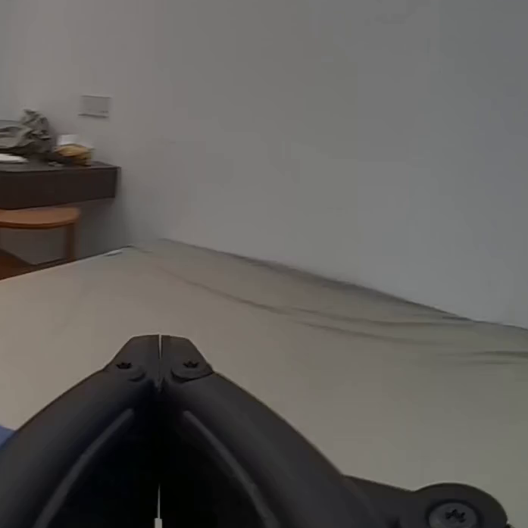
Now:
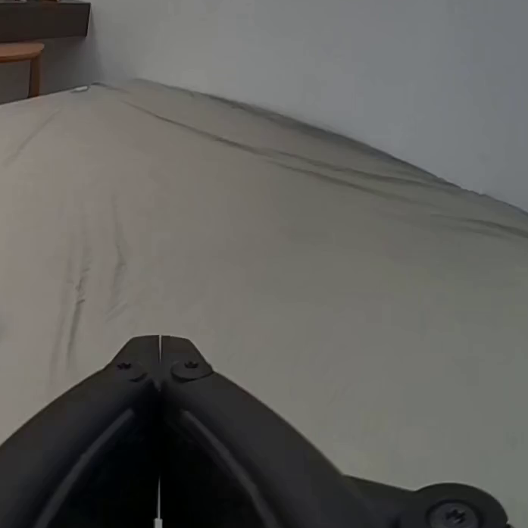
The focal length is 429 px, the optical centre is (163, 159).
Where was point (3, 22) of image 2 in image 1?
[40, 186]
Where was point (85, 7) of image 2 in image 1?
[114, 171]
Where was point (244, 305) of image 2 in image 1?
hidden
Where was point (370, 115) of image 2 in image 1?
[381, 264]
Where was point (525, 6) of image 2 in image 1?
[517, 142]
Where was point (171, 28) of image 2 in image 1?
[195, 192]
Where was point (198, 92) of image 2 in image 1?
[221, 251]
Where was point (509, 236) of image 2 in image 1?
[516, 360]
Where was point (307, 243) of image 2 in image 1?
[326, 397]
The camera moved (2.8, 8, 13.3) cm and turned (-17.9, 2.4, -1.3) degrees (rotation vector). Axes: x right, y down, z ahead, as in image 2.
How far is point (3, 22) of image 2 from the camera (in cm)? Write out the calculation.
Same point in image 1: (40, 186)
Lens distortion: too large to triangulate
Estimated depth: about 132.4 cm
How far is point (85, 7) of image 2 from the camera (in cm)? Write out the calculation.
Same point in image 1: (114, 171)
Lens distortion: too large to triangulate
Estimated depth: about 161.7 cm
